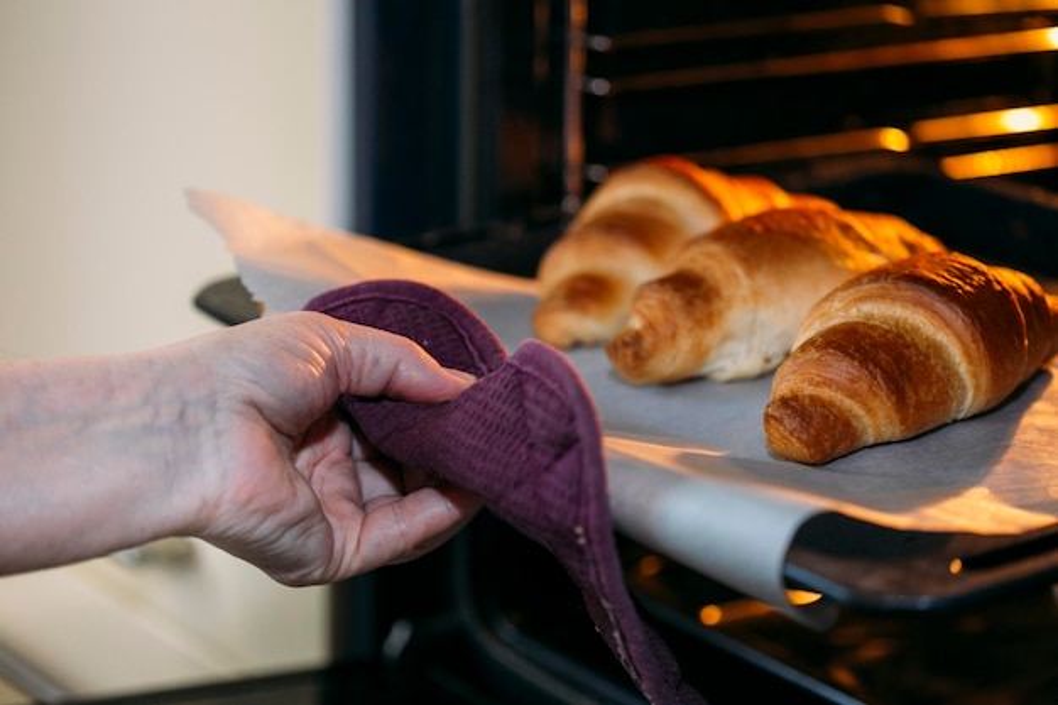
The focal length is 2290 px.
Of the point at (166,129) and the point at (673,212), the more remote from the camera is the point at (166,129).
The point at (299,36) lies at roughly 0.978 m from the camera.
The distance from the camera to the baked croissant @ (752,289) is 0.811 m.
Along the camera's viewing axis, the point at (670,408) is 0.798 m out.
